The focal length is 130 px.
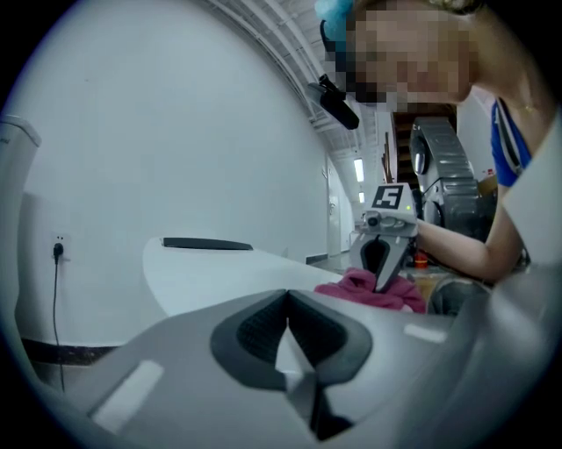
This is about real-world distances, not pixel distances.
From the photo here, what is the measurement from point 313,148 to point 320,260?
71.81 inches

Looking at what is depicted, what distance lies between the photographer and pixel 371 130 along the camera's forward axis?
2.28m

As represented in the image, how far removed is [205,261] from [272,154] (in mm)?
1097

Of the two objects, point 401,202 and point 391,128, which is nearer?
point 401,202

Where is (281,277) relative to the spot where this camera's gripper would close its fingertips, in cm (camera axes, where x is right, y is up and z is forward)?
(-1.2, -4.9, 13.4)

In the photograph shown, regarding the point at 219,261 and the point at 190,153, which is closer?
the point at 219,261

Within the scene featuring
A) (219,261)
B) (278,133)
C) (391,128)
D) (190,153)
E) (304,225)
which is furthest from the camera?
(391,128)

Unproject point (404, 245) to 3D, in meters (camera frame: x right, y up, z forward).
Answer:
(0.178, -0.032, 0.154)

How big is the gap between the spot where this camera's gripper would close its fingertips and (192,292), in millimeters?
113

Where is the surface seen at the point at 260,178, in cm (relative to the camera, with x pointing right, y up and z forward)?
(-17.4, 34.6, 95.0)

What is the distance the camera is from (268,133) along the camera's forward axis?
1.04 meters

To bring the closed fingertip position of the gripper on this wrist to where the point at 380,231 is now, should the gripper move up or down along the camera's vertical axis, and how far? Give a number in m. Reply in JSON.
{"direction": "up", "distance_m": 0.041}

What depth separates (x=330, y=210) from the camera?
2.44m

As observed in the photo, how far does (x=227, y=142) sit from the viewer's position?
70.1cm

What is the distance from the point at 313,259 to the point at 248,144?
4.915 feet

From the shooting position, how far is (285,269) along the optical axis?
305 millimetres

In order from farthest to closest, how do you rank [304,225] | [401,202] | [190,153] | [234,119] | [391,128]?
1. [391,128]
2. [304,225]
3. [234,119]
4. [190,153]
5. [401,202]

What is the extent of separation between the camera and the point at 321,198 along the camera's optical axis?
2070mm

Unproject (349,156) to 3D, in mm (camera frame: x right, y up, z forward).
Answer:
(1713, 1789, 3041)

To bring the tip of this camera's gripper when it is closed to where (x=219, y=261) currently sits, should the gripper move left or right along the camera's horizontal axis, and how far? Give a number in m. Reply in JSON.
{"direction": "left", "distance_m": 0.143}

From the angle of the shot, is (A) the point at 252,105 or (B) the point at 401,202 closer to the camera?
(B) the point at 401,202

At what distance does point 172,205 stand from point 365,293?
67.9cm

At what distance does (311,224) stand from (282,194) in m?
0.67

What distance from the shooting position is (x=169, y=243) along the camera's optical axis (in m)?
0.26

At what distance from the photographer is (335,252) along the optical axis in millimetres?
2531

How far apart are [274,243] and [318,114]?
2.38 m

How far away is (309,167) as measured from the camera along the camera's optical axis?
1761mm
